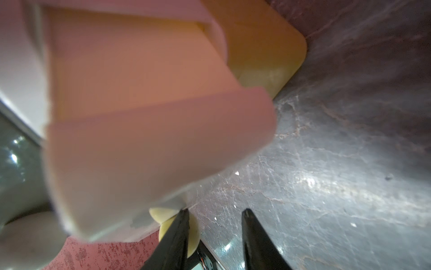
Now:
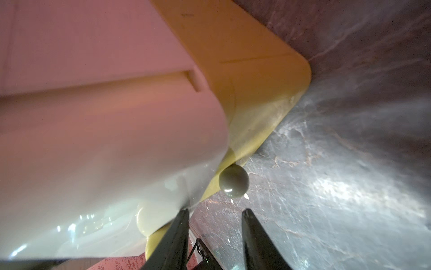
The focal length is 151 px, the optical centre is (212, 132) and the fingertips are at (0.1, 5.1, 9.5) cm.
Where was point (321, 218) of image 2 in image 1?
[303, 183]
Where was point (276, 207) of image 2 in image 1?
[264, 178]
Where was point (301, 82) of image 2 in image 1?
[298, 56]
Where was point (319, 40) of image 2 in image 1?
[316, 19]
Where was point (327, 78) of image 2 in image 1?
[320, 55]
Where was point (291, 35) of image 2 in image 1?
[292, 14]
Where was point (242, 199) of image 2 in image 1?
[232, 176]
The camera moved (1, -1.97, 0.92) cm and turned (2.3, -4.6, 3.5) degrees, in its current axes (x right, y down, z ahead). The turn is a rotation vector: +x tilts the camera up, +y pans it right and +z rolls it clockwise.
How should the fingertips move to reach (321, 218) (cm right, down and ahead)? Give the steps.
In image 1: (303, 183)
Lens distortion: small
With the camera's turn undone = (303, 183) rotated by (-2.3, 4.6, -3.5) degrees = (325, 186)
Parallax in y = 186 - 218 = -32 px
Pixels from centre = 186 - 132 = 54 px
Depth = (focal length × move down - pixels from centre × move ahead) / parallax = (151 × (-1.97) - 54 × 0.92) / (-32) = (-297.47 - 49.68) / (-32) = -347.15 / (-32) = 10.8 cm
Right of the camera ≈ 7.8 cm
Down from the camera ≈ 5.8 cm
From the fingertips = (right, down, depth) - fingertips = (7.8, 5.8, 10.8) - (0.1, 5.1, 9.5) = (7.7, 0.7, 1.3) cm
Between the fingers? no
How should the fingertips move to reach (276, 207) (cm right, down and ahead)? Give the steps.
In image 1: (264, 178)
Lens distortion: small, but non-square pixels can throw off triangulation
Depth by eye ≈ 15.6 cm
Right of the camera ≈ 6.6 cm
Down from the camera ≈ 7.2 cm
From the fingertips = (right, down, depth) - fingertips = (6.6, 7.2, 15.6) - (0.1, 5.1, 9.5) = (6.5, 2.1, 6.1) cm
Between the fingers? no
